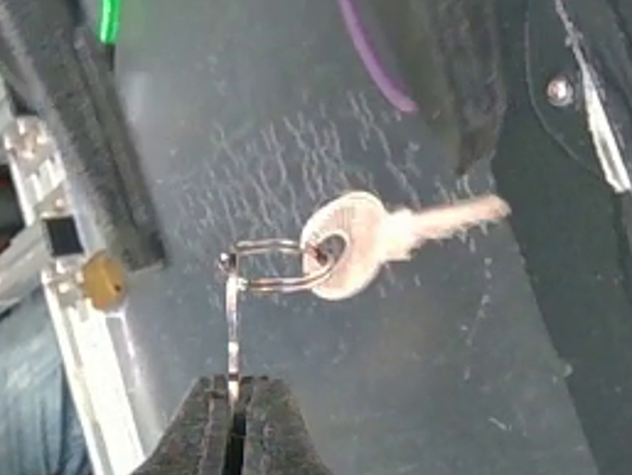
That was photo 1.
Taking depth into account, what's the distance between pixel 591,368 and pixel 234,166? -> Roughly 25.7 centimetres.
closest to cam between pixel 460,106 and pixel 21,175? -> Pixel 460,106.
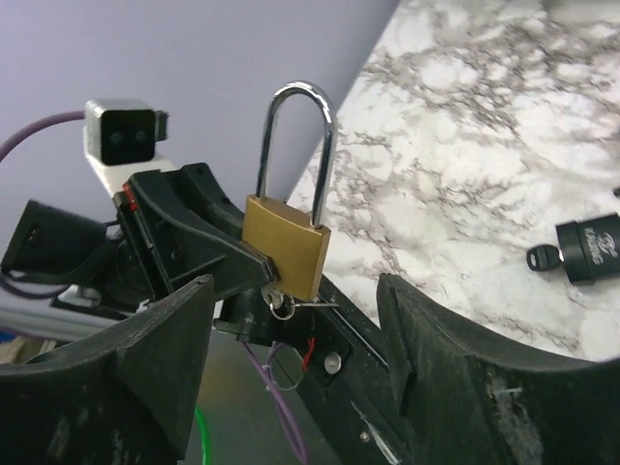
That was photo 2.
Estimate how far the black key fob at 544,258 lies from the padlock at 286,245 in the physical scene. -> Roughly 27.3 centimetres.
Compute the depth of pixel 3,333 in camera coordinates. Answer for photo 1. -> Roughly 97.8 centimetres.
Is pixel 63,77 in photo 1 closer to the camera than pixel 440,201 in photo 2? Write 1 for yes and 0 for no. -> 1
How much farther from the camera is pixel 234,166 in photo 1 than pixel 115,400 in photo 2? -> 50.3 centimetres.
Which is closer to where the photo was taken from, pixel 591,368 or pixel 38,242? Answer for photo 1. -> Pixel 591,368.
